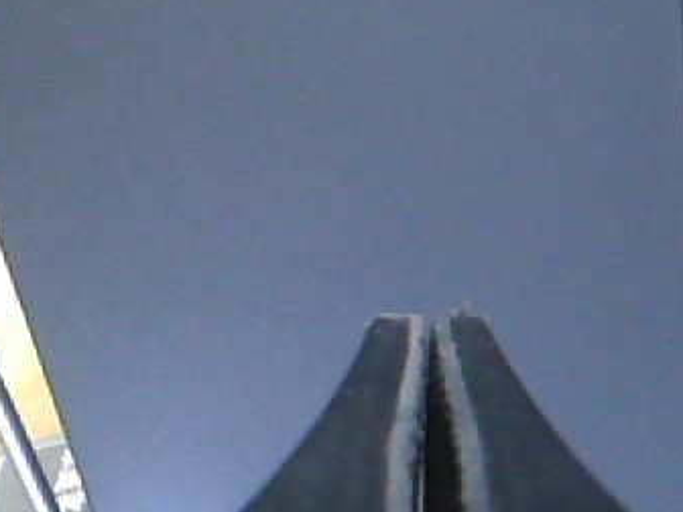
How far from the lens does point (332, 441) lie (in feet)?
0.30

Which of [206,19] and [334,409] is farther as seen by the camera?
[206,19]

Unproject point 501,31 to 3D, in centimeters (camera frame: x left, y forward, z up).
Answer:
(-8.3, 51.9, 11.7)

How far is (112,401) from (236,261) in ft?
0.35

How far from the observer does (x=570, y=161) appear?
0.56m

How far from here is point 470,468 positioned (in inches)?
3.38

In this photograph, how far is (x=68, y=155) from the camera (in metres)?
0.53

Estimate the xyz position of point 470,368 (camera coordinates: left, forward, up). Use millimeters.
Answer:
(-13, 103, -11)

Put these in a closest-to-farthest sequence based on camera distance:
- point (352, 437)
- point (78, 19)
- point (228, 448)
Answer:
point (352, 437)
point (78, 19)
point (228, 448)

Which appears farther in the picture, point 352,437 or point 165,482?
point 165,482

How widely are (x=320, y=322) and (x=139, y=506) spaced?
15.4cm

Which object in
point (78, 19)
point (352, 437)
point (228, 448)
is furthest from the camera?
point (228, 448)

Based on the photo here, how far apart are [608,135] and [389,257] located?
140 millimetres

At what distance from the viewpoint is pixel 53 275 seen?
55.4cm

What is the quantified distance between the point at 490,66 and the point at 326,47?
3.47 inches

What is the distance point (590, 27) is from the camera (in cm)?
52.3

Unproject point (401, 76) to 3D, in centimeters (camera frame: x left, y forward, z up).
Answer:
(-3.1, 52.4, 9.4)

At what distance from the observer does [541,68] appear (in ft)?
1.74

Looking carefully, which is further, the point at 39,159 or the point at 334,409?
the point at 39,159

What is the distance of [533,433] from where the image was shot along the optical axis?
9.2 cm

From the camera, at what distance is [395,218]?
0.56 meters

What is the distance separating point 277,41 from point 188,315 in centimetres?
16.3

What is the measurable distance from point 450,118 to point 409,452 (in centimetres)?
45.7
